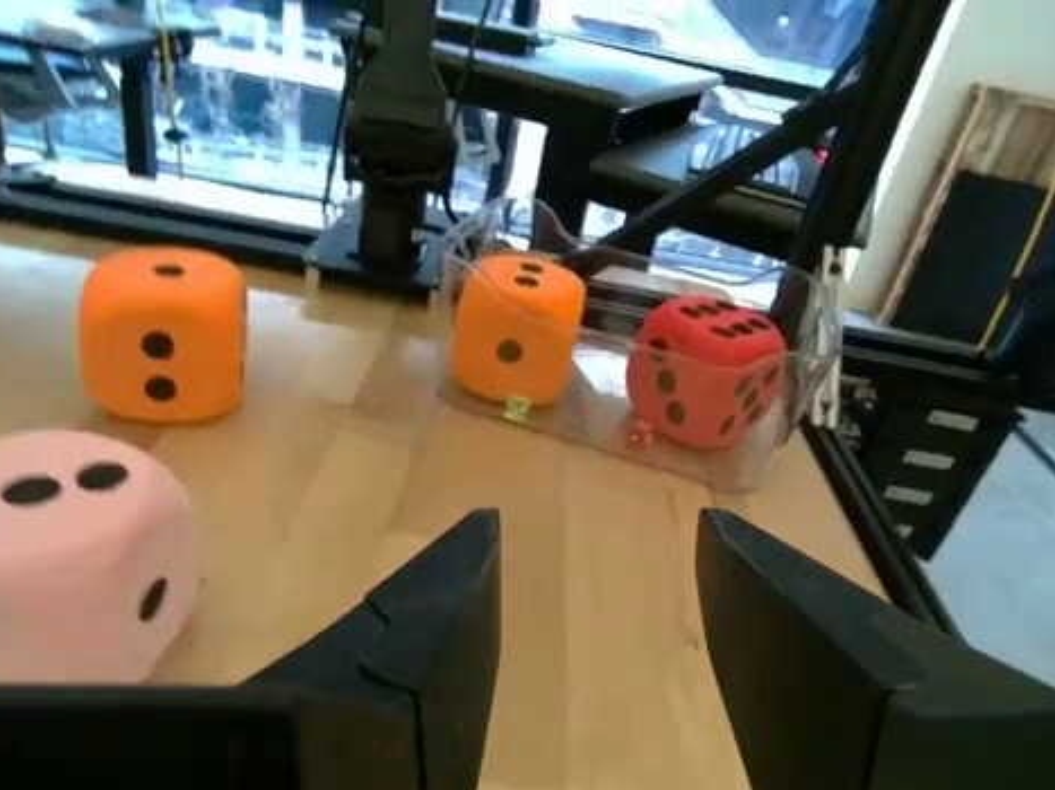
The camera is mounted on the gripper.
Query: To slide the pink die near x=28, y=578 toward the red die near x=705, y=362, which way should I push it, right or left, from the camera's view?
Result: Right
Query: With two side-by-side cameras at this spot, which would have the bigger pixel offset between views: the pink die near x=28, y=578 or the red die near x=705, y=362?
Result: The pink die
Query: Imagine wiping the image blank with a sideways stroke beginning at the right border. Does the red die near x=705, y=362 vanish ahead of the centre point?
Result: Yes
Query: To make 'the red die near x=705, y=362 is ___ the camera than the pink die near x=28, y=578' true, which would you put in the blank, farther from or closer to?
Result: Farther from
Query: Working up from the photo's lower edge, would the pink die near x=28, y=578 be met sooner than the red die near x=705, y=362?
Result: Yes
